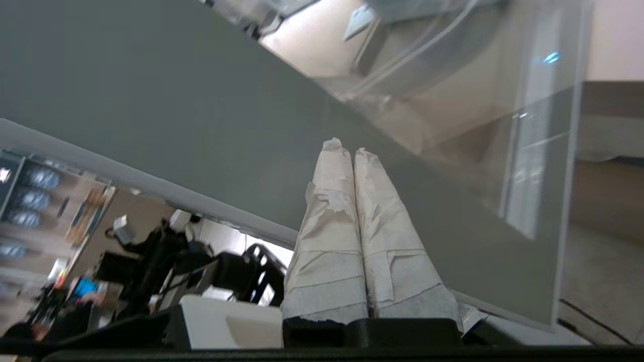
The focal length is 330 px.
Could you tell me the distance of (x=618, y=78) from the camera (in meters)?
0.33

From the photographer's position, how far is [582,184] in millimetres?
760

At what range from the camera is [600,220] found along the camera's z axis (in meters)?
0.82

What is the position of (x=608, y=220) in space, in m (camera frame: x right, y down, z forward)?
(0.693, 0.094, 0.788)

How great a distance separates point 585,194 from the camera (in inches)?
29.52

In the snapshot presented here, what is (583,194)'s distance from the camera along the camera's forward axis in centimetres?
75.4

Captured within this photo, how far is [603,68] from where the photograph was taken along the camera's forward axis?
349 mm

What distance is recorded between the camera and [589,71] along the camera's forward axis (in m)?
0.36

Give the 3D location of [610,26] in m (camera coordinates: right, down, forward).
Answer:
(0.317, -0.172, 0.360)

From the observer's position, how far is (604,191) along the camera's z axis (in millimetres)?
724

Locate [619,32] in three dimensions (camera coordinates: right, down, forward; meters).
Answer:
(0.318, -0.161, 0.350)

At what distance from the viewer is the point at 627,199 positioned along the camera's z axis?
68.7 cm
